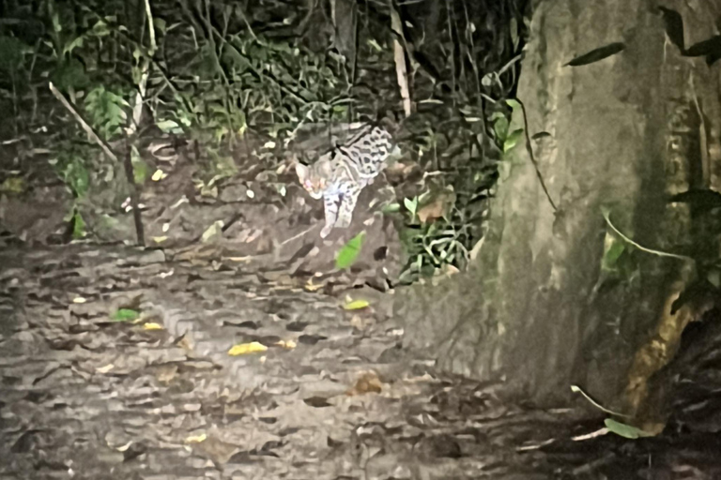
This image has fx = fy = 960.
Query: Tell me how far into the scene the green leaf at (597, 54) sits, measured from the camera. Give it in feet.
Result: 8
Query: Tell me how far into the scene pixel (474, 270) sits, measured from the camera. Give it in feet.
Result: 8
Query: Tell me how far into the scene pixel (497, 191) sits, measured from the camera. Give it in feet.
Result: 8
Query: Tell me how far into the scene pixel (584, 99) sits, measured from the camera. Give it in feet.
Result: 8
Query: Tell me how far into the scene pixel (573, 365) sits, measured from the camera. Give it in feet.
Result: 8
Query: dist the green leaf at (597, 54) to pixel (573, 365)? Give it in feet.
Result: 3
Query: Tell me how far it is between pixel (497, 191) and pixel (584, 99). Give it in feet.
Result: 1
